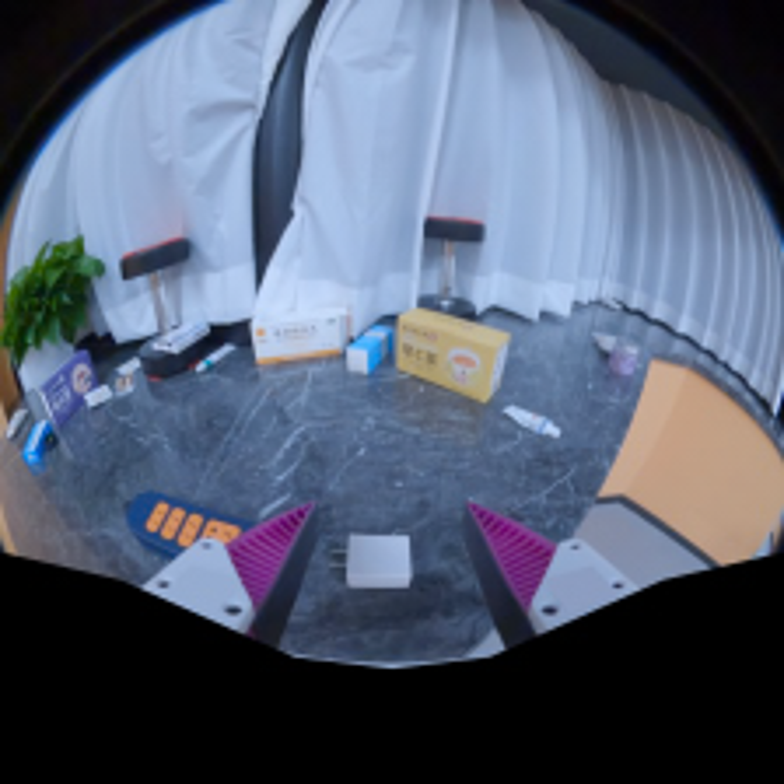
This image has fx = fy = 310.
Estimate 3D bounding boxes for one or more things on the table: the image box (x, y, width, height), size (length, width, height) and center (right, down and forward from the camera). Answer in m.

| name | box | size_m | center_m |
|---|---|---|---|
| white power adapter | [346, 536, 67, 52] | [0.051, 0.039, 0.030] | [-0.011, 0.146, 0.226] |

